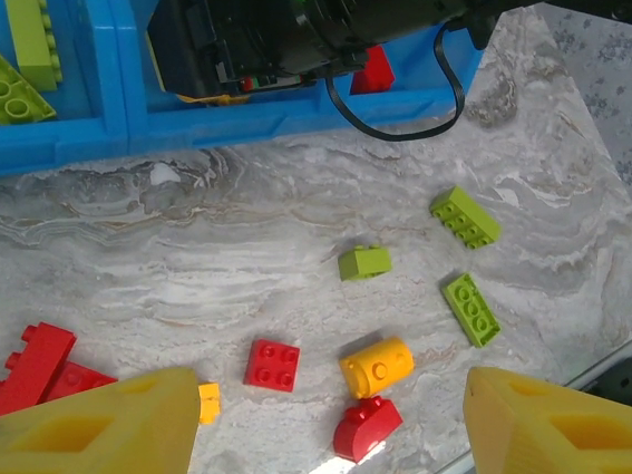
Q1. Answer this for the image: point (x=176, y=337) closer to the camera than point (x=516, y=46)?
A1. yep

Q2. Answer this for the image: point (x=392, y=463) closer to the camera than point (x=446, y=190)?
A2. yep

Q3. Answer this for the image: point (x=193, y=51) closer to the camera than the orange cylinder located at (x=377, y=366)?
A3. yep

